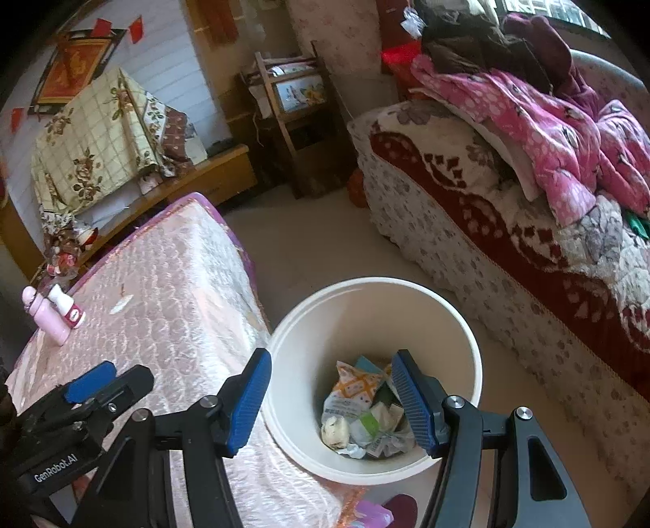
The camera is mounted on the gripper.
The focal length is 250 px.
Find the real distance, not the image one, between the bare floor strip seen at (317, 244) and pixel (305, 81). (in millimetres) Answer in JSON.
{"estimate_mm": 901}
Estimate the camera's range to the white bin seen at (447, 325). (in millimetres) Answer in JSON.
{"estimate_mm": 288}
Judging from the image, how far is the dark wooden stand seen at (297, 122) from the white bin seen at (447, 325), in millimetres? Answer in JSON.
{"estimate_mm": 1266}
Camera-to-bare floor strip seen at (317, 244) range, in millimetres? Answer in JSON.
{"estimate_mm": 1039}
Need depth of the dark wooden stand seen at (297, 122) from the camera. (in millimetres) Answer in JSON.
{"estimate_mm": 1105}
